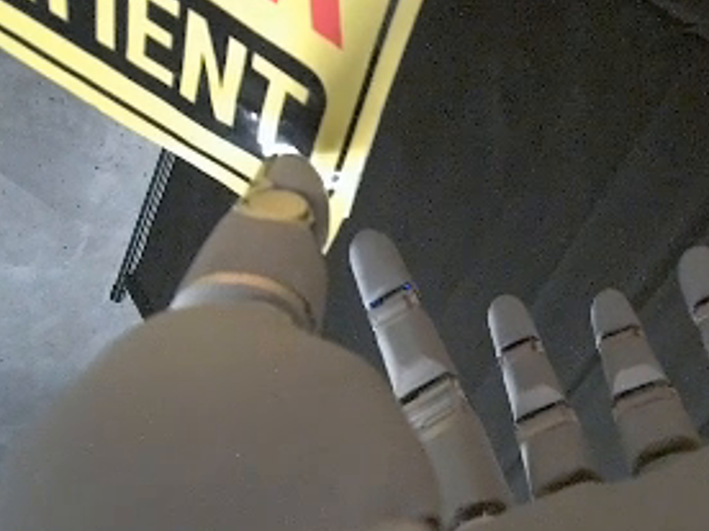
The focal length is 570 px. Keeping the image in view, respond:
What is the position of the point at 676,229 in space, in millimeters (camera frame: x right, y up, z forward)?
(277, 31, 451)

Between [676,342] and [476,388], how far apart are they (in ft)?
0.703

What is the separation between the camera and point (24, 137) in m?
1.036

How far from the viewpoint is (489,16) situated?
2.026 feet

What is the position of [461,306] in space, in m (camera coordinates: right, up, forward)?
(0.117, -0.041, 0.608)

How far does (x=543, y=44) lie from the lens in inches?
22.32

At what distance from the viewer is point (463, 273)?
61.0cm

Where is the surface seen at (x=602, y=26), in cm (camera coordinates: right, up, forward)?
(23.3, 20.5, 52.3)

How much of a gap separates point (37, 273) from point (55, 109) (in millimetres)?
300

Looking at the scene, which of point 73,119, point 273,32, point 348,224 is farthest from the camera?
point 73,119

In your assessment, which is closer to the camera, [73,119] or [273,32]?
[273,32]

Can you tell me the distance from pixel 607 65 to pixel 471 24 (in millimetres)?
171

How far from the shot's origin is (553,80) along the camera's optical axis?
1.819 feet

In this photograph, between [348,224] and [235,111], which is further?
[348,224]

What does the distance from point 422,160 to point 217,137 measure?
523mm

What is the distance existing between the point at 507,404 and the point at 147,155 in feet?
2.705

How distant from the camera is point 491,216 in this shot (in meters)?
0.590

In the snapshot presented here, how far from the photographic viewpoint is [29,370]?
4.308 feet

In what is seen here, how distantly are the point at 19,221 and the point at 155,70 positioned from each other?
1.065 metres

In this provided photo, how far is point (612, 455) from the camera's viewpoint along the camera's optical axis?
1.539 feet

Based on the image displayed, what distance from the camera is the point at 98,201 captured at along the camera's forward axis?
45.48 inches

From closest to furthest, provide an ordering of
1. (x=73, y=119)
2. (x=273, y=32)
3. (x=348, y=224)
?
(x=273, y=32)
(x=348, y=224)
(x=73, y=119)
